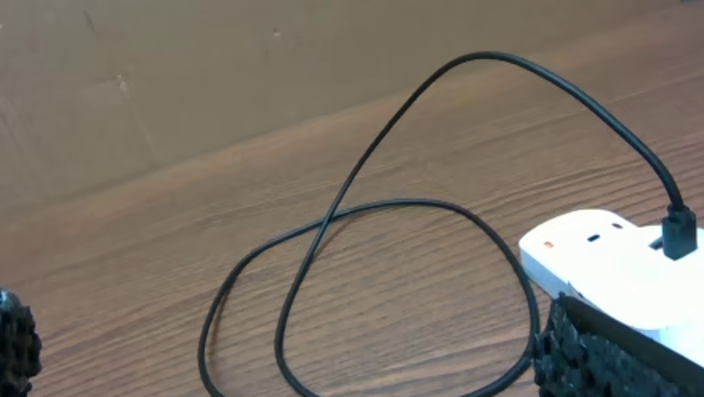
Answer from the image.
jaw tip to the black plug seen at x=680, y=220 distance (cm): 23.5
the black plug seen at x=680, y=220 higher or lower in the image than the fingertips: higher
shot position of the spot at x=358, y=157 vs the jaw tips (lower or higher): higher
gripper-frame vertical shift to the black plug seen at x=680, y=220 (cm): down: 6.8
